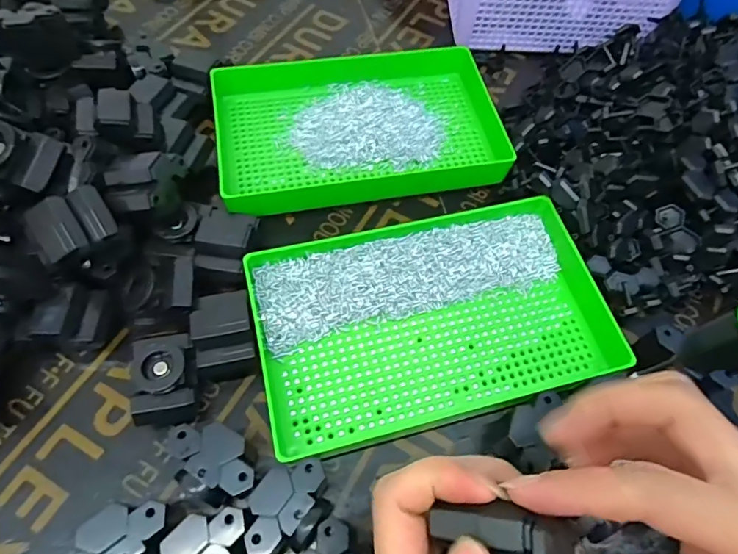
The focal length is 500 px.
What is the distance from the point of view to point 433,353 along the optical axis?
1.180 feet

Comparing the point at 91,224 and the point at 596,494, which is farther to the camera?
the point at 91,224

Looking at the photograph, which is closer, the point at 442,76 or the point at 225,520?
the point at 225,520

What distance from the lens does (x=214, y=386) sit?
0.36m

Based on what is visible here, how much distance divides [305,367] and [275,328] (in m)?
0.04

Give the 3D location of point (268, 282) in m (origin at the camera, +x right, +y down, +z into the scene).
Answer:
(-0.073, 0.004, 0.367)

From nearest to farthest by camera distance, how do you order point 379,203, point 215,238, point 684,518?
point 684,518 → point 215,238 → point 379,203

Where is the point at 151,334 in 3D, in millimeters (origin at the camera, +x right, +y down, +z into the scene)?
(-157, 42, 366)

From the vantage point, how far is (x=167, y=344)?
12.96 inches

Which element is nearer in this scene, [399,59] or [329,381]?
[329,381]

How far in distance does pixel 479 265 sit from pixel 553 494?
228 millimetres

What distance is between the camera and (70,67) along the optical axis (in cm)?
43.1

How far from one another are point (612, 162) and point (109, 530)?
40.7cm

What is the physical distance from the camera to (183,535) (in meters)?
0.27

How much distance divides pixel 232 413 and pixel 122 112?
0.23 m

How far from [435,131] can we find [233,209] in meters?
0.20

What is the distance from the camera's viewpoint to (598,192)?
1.229 ft

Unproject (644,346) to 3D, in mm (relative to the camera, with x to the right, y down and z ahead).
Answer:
(212, 53, 376)

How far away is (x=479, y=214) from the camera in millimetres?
402

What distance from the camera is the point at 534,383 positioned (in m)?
0.35

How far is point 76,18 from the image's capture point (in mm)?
486

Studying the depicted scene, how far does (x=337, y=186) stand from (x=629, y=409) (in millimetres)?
306

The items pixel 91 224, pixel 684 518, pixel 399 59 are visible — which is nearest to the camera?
pixel 684 518
